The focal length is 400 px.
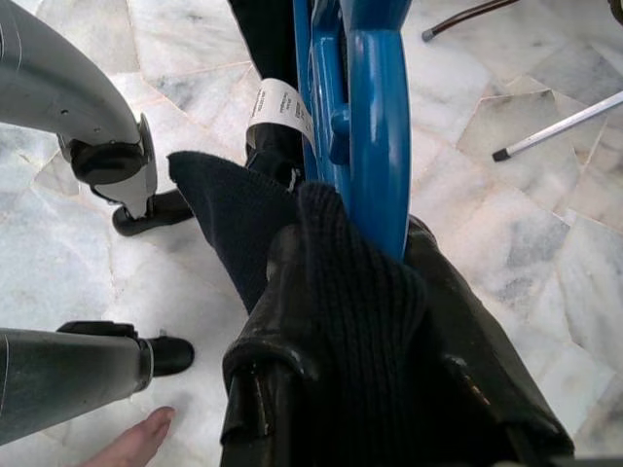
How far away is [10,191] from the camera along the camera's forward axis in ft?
2.567

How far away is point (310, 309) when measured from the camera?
0.198 ft

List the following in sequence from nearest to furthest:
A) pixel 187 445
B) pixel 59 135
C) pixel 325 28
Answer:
pixel 325 28
pixel 59 135
pixel 187 445

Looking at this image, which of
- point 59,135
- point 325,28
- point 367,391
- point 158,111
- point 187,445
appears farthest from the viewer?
point 158,111

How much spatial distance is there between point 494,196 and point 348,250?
3.117 feet

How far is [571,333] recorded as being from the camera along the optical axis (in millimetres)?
846

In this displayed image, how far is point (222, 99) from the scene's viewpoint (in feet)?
2.979

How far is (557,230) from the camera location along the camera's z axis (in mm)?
903

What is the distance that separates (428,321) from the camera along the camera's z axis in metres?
0.060

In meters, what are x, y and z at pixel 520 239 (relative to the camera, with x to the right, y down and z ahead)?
(0.474, 0.026, 0.887)

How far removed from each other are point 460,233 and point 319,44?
83.4 centimetres

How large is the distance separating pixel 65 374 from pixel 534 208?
3.112 feet

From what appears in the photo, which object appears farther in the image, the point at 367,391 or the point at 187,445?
the point at 187,445

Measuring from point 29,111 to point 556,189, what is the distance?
101.7 centimetres

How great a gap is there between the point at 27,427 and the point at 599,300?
1031 millimetres

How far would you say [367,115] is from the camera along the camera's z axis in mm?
62

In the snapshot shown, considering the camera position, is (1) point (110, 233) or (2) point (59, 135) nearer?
(2) point (59, 135)

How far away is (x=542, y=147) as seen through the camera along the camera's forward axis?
0.955 m

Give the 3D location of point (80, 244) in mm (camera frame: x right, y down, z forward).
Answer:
(-452, 32, 767)

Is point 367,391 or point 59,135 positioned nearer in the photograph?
point 367,391

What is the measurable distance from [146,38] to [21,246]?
0.537 meters

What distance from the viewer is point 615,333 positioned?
2.811 ft

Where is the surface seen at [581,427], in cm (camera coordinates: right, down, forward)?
(55.4, 40.8, 80.2)
